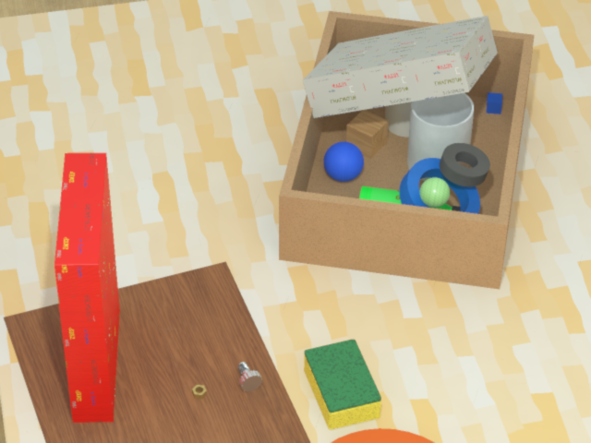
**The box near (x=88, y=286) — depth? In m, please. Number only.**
2.15

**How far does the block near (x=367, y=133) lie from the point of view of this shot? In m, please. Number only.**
2.65

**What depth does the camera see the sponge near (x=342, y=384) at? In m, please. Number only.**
2.32

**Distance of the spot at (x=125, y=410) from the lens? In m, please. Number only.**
2.34

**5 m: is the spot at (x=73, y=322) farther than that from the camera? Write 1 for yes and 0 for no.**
0

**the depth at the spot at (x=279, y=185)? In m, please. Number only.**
2.64

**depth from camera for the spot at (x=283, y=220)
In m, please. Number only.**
2.48

